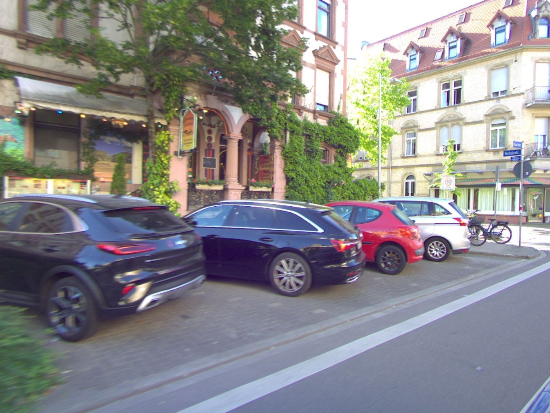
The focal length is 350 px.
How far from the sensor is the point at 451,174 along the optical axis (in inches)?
903

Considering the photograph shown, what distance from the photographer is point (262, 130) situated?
1404 cm

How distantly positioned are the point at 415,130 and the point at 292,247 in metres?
30.3

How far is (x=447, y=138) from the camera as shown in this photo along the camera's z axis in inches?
960

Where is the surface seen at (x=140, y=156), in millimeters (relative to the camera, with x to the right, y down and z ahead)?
(-4356, -1561, 11491)

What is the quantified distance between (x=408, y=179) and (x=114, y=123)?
1067 inches

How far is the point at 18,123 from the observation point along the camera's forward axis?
9.64 m

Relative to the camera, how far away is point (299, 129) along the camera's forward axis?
42.8 feet

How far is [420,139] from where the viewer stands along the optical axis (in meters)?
30.5

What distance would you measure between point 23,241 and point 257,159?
1072 centimetres

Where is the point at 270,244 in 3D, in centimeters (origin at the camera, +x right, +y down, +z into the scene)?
(-6, 57, 549)

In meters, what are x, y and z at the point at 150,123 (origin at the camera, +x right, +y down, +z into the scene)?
(-4.07, -2.61, 11.60)

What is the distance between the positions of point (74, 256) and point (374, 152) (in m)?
17.8

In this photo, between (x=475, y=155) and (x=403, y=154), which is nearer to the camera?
(x=475, y=155)

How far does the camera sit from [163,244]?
159 inches

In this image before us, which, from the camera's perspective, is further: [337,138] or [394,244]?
[337,138]

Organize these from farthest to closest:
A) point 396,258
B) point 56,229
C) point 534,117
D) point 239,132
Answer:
1. point 534,117
2. point 239,132
3. point 396,258
4. point 56,229

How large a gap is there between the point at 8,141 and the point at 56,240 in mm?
7660

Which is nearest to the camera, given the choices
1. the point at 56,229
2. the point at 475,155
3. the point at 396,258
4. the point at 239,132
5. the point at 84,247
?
the point at 84,247

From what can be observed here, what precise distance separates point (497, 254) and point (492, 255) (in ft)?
1.27

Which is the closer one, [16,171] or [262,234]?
[262,234]

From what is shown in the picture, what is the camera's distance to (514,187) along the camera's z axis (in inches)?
1165

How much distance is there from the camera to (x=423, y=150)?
30.4 m
